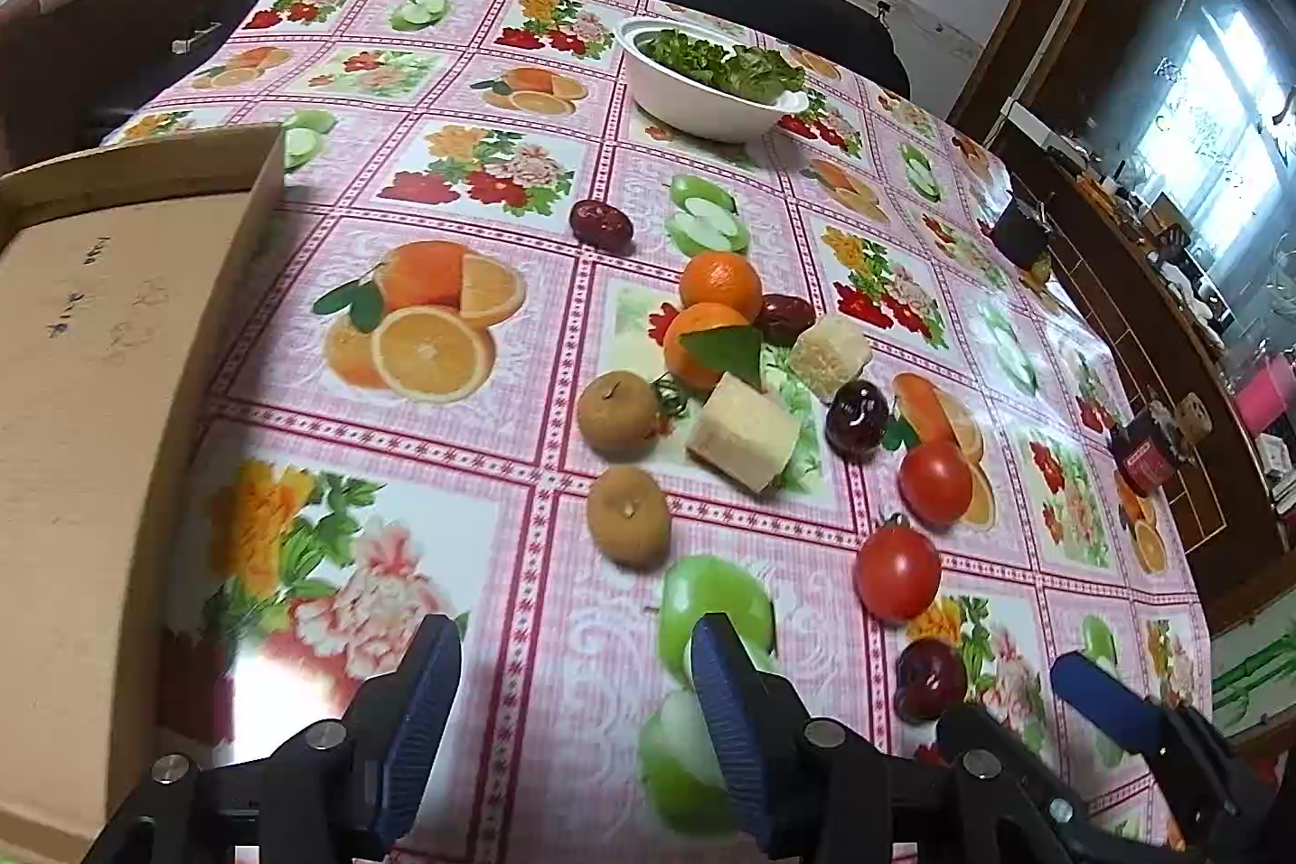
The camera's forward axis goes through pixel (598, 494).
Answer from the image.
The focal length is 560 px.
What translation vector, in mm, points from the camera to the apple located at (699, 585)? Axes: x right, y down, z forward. (40, 33, 173)
